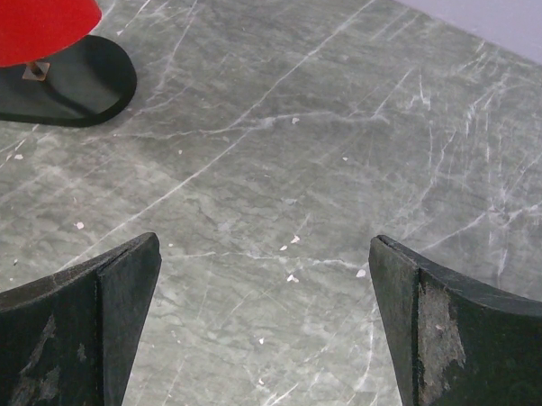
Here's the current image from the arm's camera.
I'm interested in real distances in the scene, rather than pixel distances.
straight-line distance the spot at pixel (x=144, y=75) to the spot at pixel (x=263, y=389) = 15.0 inches.
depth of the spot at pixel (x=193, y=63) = 17.6 inches.
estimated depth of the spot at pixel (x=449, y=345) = 3.3 inches.
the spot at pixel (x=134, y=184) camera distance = 15.4 inches.
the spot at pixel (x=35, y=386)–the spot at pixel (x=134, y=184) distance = 13.4 inches.
